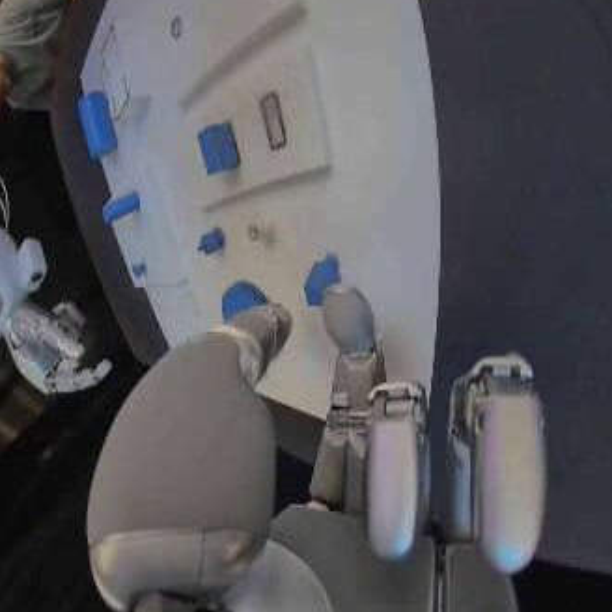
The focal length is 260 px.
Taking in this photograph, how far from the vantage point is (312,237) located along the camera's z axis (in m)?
0.154

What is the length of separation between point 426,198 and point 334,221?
50mm

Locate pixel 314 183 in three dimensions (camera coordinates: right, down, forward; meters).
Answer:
(0.005, -0.055, 0.138)

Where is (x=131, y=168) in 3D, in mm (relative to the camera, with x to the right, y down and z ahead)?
(-183, -125, 224)

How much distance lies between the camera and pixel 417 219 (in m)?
0.116

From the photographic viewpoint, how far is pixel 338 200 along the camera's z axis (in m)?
0.134

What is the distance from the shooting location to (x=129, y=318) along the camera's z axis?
46.9 centimetres

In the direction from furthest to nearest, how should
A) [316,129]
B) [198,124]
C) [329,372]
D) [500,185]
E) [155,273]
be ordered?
[155,273] > [329,372] > [198,124] > [316,129] > [500,185]

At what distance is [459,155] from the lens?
0.313 feet

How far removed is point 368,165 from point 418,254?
43 millimetres

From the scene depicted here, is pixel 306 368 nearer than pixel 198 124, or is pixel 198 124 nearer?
pixel 198 124

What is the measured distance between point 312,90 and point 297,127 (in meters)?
0.017

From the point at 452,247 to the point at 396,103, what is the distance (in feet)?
0.196

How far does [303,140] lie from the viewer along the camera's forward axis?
0.405 ft

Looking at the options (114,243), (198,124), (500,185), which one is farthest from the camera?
(114,243)

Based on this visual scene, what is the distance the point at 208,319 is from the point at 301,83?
0.209 meters

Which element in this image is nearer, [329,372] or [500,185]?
[500,185]

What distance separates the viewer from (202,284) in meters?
0.241

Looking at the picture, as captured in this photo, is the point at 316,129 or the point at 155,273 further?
the point at 155,273

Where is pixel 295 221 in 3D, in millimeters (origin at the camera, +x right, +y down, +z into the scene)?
(-6, -42, 155)

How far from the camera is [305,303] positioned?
181 mm

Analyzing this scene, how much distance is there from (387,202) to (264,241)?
0.291 ft

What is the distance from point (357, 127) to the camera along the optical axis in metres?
0.112
